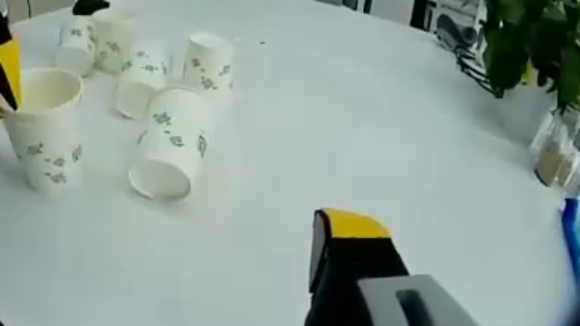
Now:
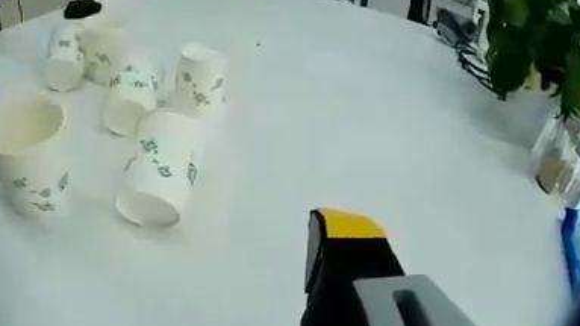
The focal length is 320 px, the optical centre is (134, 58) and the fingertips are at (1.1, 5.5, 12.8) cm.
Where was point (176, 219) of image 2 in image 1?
[186, 191]
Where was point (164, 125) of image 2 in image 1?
[175, 101]
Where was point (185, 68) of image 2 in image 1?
[194, 55]
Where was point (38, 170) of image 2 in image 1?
[53, 138]
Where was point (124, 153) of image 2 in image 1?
[136, 131]
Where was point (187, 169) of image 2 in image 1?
[197, 141]
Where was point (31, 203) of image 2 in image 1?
[44, 173]
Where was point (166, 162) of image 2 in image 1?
[178, 132]
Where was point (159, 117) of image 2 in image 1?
[170, 94]
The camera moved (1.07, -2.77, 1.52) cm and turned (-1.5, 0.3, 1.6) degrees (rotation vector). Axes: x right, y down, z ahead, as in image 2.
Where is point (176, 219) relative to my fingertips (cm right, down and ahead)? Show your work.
Match in image 1: (186, 191)
Lens distortion: too large to triangulate
Depth ≈ 22.5 cm
Right of the camera ≈ 3.2 cm
Down from the camera ≈ 12.5 cm
From the fingertips = (right, down, depth) - fingertips = (3.2, 12.5, 22.5) - (1.1, 5.5, 12.8) = (2.1, 7.0, 9.7) cm
Between the fingers? no
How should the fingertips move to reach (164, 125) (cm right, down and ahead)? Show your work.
Match in image 1: (175, 101)
Lens distortion: small
Corrected for the turn = (175, 101) rotated by (1.5, -0.3, -1.6) degrees = (174, 91)
Disparity in y = 91 - 125 = -34 px
Pixels from centre = 91 - 58 = 33 px
Depth = (focal length * move down - pixels from centre * move ahead) / disparity = (320 * (-2.77) - 33 * 1.52) / (-34) = (-886.4 - 50.16) / (-34) = -936.56 / (-34) = 27.5 cm
Right of the camera = (x - centre x) * depth / focal length = (164 - 134) * 27.5 / 320 = 2.6 cm
Down from the camera = (y - centre y) * depth / focal length = (125 - 58) * 27.5 / 320 = 5.8 cm
From the fingertips = (right, down, depth) - fingertips = (2.6, 5.8, 27.5) - (1.1, 5.5, 12.8) = (1.5, 0.3, 14.7) cm
Between the fingers? no
